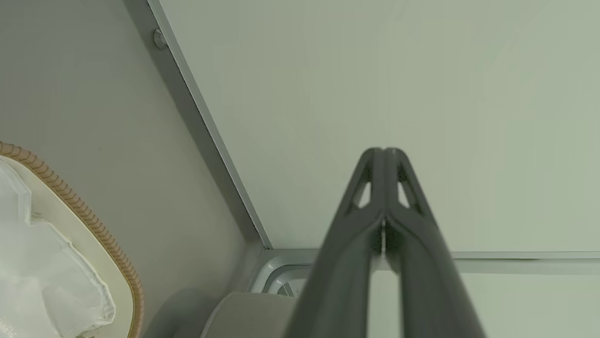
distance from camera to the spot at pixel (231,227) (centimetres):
96.1
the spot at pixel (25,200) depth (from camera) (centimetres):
41.3
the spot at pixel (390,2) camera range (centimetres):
51.7
